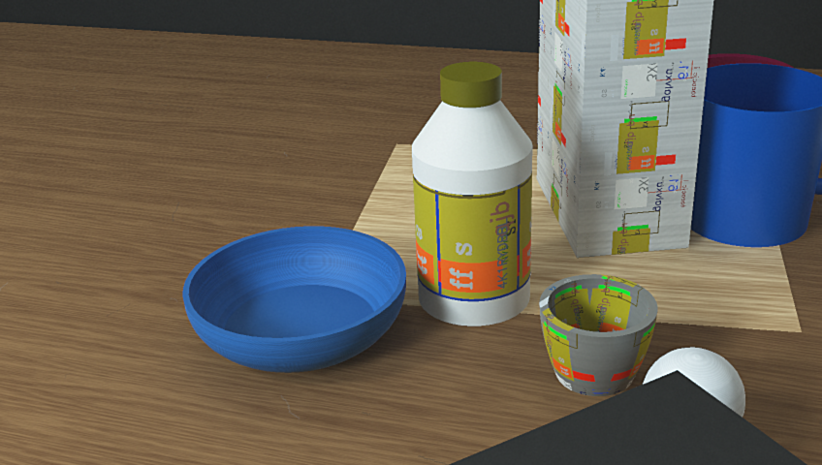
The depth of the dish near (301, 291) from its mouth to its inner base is 28 millimeters.
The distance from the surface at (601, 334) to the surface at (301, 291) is 182 millimeters.
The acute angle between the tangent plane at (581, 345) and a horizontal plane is 84°.
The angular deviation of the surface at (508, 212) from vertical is 0°.
